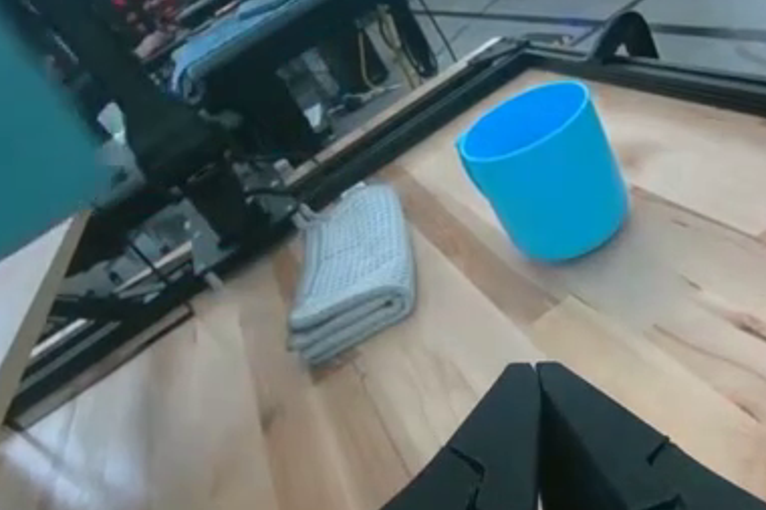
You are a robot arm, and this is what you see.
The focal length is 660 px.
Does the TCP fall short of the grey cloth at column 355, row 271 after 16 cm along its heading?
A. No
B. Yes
B
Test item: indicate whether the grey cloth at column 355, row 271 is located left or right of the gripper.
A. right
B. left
B
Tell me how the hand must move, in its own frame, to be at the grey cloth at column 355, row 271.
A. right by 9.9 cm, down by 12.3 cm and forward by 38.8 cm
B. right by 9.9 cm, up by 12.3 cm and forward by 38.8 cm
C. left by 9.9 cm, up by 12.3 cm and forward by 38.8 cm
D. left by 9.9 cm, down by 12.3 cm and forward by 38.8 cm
D
